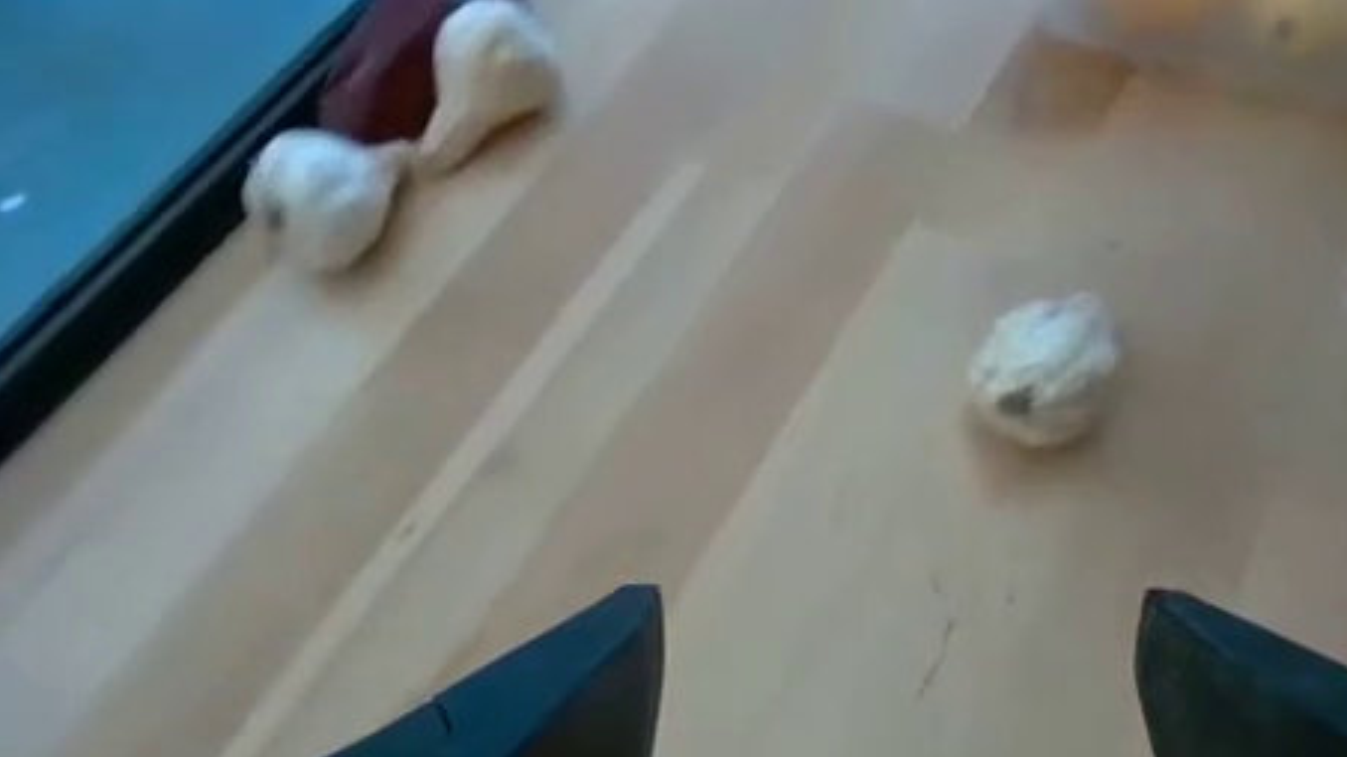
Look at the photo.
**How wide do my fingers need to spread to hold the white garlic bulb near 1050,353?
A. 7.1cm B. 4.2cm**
B

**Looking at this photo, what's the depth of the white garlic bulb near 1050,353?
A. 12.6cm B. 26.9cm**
B

